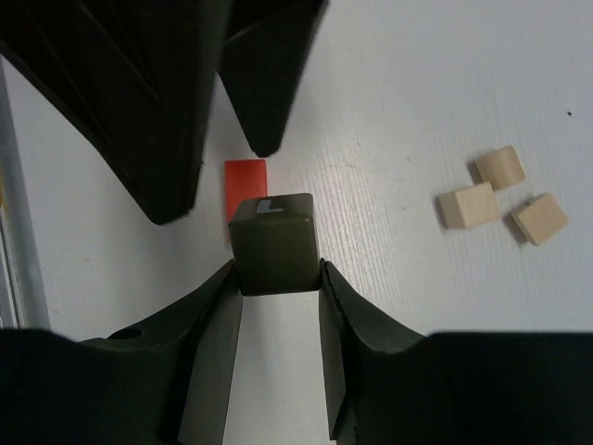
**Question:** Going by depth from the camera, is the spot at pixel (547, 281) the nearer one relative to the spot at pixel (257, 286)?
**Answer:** no

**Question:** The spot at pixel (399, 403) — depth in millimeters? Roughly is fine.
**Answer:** 48 millimetres

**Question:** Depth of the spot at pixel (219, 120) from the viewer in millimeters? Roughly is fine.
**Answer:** 291 millimetres

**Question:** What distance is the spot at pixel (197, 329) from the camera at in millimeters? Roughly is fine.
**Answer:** 80 millimetres

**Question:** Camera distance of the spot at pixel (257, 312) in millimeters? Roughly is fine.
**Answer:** 287 millimetres

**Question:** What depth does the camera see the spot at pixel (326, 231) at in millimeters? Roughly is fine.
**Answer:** 293 millimetres

